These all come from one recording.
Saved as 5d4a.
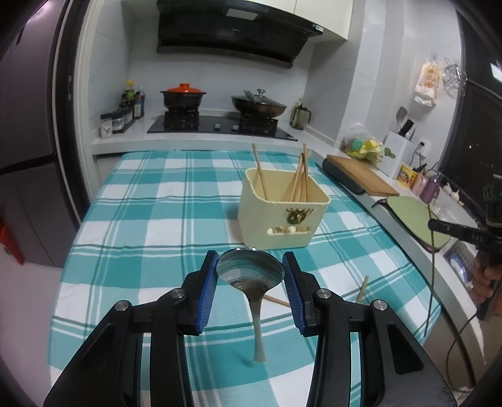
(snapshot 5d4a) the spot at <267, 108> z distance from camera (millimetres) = 902
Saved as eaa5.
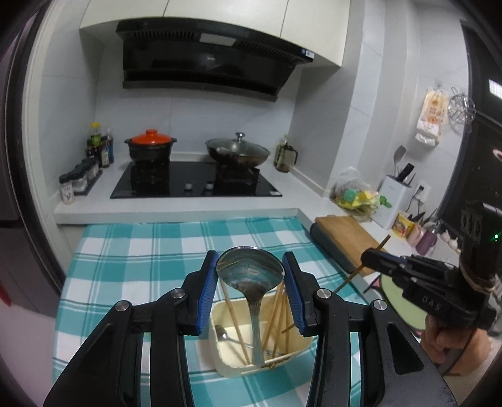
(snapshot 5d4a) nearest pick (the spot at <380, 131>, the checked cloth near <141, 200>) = checked cloth near <141, 200>
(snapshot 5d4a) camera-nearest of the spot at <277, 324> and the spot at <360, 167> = spot at <277, 324>
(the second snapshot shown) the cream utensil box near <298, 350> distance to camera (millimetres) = 243
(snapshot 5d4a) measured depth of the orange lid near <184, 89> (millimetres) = 802
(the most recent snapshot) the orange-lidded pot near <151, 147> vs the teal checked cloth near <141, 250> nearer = teal checked cloth
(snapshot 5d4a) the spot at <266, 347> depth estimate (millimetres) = 229
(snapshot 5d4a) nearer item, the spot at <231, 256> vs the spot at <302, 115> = spot at <231, 256>
